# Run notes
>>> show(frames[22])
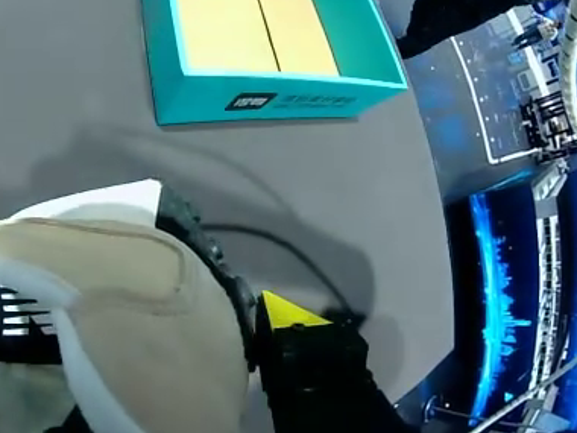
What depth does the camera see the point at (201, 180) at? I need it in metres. Estimated at 0.416 m.
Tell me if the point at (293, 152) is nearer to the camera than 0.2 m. No.
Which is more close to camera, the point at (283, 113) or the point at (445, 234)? The point at (283, 113) is nearer the lens.
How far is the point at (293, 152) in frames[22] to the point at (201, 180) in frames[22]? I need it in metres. I'd say 0.160 m.
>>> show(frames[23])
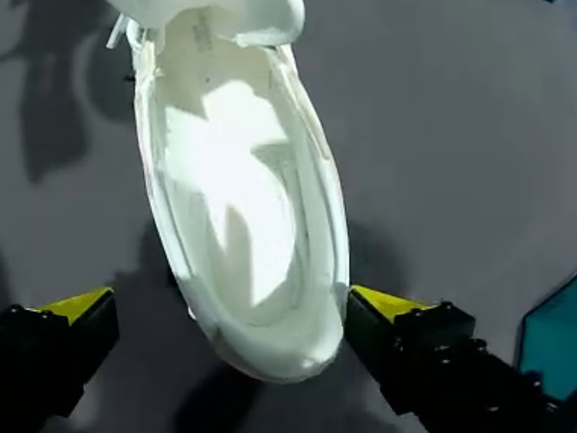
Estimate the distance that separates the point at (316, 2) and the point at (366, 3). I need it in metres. It's about 0.050 m.
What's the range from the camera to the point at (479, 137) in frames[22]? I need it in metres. Depth: 2.797 m.
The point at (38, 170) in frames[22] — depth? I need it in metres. I'd estimate 0.298 m.
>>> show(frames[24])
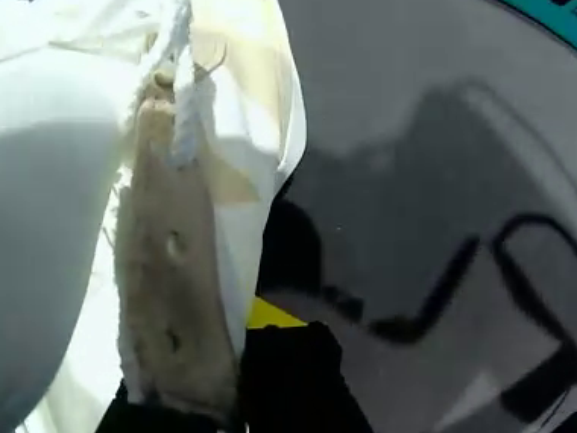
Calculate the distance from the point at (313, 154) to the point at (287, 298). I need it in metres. I get 0.098 m.
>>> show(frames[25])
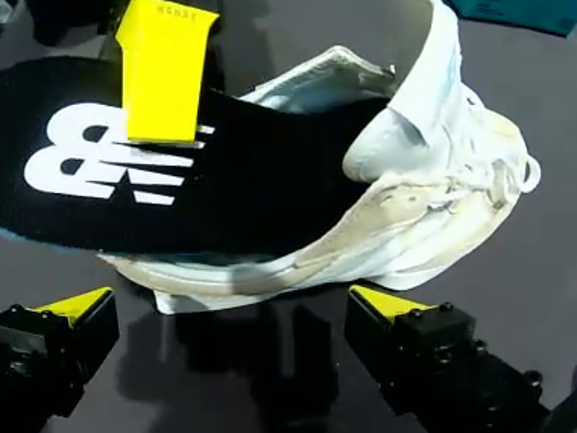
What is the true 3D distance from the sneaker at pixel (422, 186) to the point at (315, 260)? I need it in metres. Roughly 0.048 m in a straight line.
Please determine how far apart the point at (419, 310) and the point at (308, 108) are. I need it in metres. Somewhere around 0.096 m.
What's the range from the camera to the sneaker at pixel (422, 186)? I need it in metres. That's 0.111 m.
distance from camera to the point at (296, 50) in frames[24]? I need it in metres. It's 0.210 m away.
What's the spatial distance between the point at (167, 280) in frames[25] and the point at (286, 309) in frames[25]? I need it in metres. Straight line: 0.099 m.
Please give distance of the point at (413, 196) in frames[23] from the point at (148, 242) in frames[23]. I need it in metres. The distance is about 0.198 m.
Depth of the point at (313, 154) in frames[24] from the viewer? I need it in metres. The camera is 0.213 m from the point at (313, 154) in frames[24].
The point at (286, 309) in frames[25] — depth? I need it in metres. I'd estimate 0.199 m.
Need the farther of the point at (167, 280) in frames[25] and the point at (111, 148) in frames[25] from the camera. The point at (167, 280) in frames[25] sits farther back.
